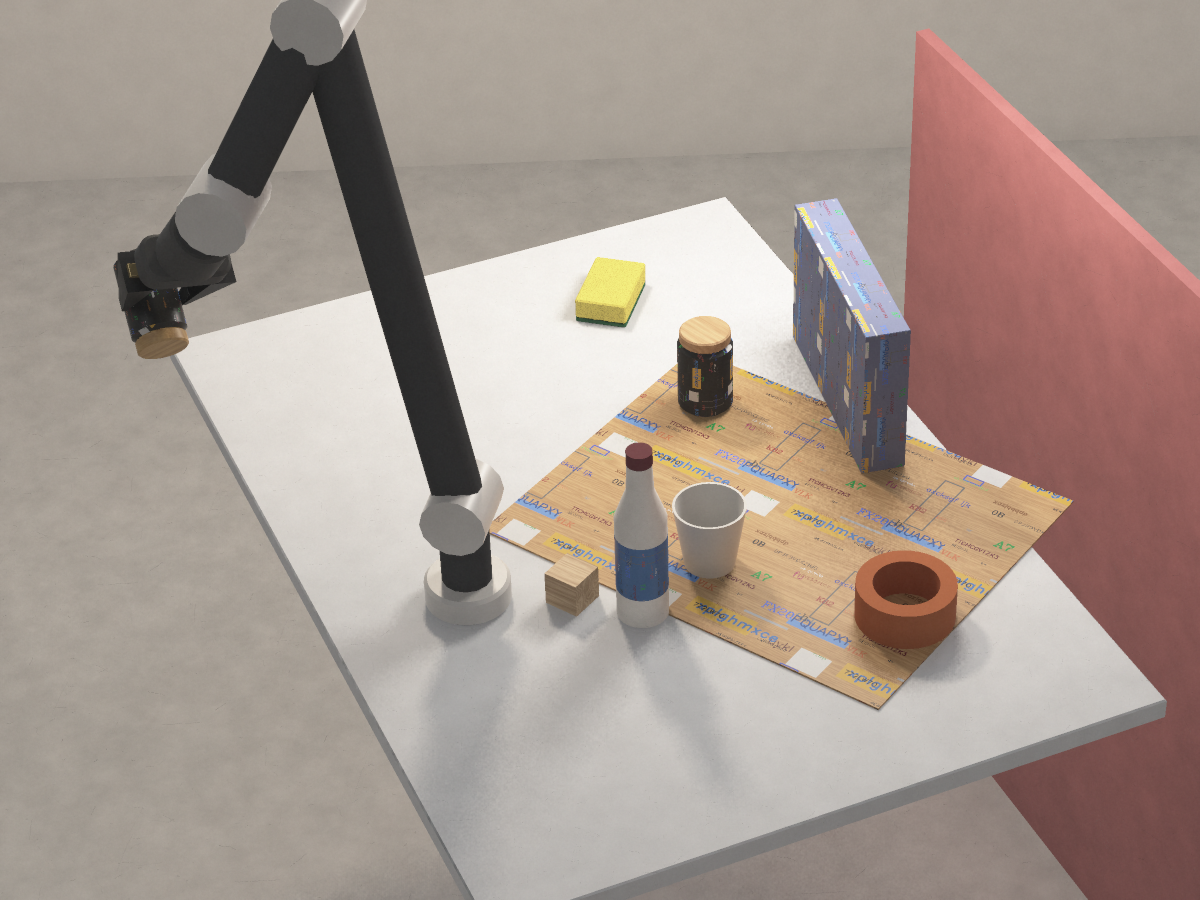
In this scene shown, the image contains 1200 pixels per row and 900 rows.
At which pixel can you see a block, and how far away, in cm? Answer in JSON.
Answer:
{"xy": [571, 584], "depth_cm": 328.3}

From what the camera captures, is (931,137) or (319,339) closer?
(319,339)

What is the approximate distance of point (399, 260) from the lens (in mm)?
3034

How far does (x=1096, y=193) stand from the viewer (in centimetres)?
364.4

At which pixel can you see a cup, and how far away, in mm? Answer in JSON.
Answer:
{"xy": [709, 527], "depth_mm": 3289}

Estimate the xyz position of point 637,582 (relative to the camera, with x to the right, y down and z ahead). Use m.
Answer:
(0.042, 0.148, 3.242)

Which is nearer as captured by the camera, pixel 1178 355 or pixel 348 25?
pixel 348 25

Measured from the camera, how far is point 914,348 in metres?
4.265

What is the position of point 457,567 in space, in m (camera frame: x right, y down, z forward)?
(-0.161, 0.132, 3.270)

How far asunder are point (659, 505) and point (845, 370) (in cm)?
39.6

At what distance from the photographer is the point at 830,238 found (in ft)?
11.597

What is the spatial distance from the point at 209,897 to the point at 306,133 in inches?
78.54

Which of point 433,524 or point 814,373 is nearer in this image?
point 433,524

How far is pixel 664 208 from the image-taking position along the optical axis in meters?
5.696

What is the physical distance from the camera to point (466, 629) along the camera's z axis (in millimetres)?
3294

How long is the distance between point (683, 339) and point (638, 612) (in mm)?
417

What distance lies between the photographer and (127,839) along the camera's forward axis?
4368 mm

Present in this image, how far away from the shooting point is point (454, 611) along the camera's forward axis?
328.4cm

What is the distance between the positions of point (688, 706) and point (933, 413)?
1198 millimetres
